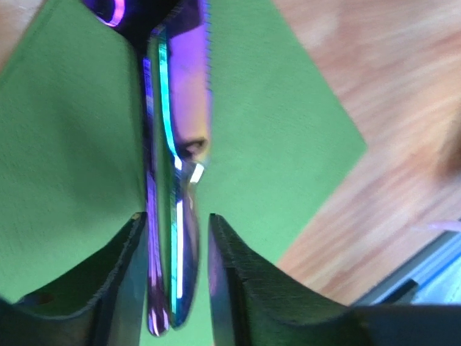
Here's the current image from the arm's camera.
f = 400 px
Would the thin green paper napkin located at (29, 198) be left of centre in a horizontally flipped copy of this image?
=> no
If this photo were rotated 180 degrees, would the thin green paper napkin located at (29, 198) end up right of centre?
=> yes
